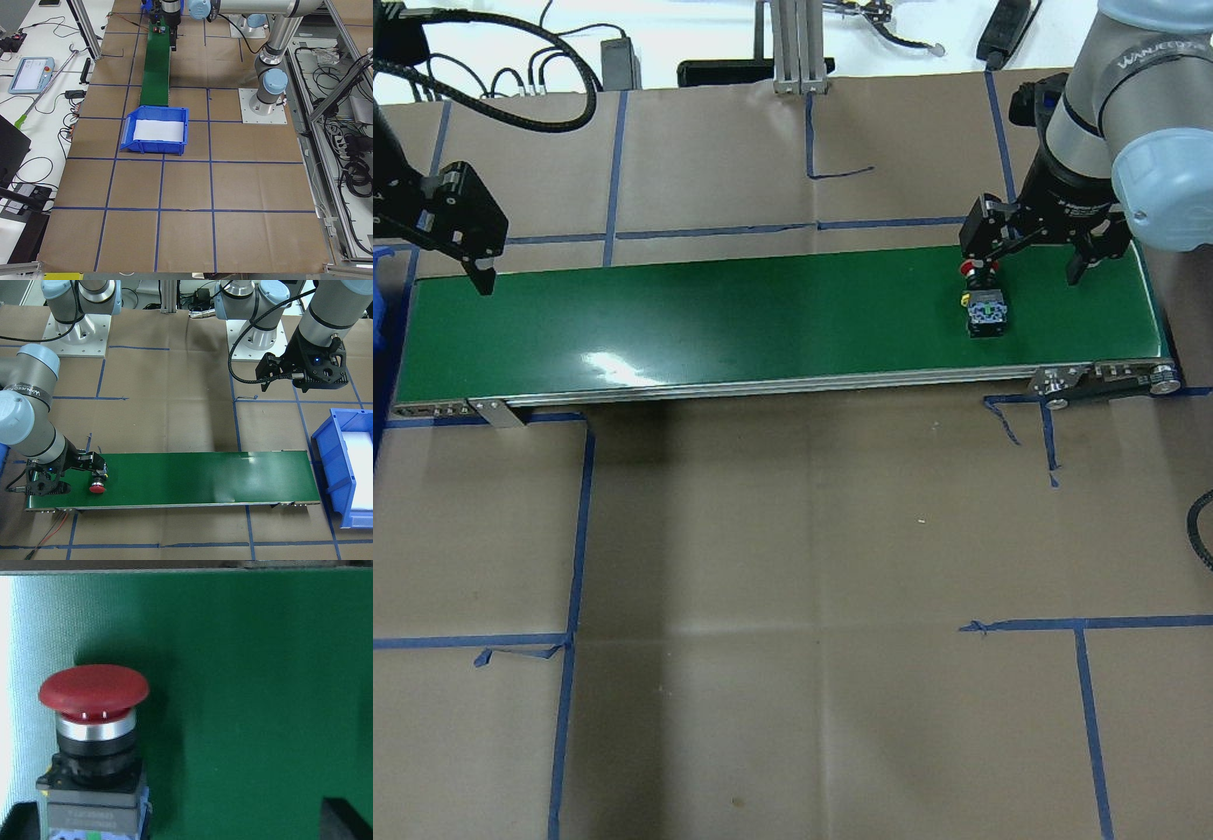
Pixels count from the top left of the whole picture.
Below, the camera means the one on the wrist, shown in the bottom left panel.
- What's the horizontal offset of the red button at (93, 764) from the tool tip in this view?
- 2.8 cm to the left.
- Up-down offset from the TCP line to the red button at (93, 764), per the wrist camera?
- 1.7 cm up.
